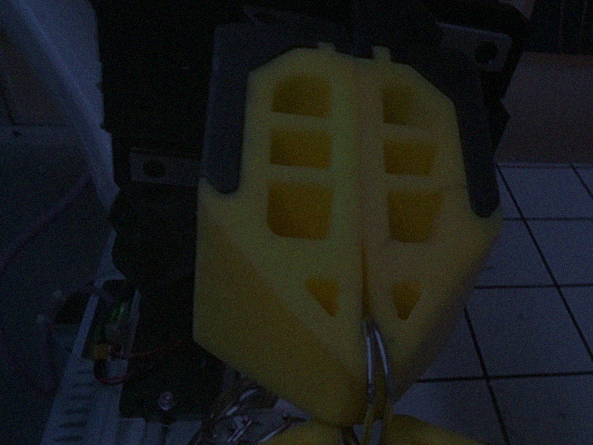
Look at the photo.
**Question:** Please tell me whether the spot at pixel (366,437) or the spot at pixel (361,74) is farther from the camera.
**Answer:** spot at pixel (361,74)

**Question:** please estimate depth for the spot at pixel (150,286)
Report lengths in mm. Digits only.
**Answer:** 402

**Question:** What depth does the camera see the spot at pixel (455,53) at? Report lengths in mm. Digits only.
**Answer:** 114

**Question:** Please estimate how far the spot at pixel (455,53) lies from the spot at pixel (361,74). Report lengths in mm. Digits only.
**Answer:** 23

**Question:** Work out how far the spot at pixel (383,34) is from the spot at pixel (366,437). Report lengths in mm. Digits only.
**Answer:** 77

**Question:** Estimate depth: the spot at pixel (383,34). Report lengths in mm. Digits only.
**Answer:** 113

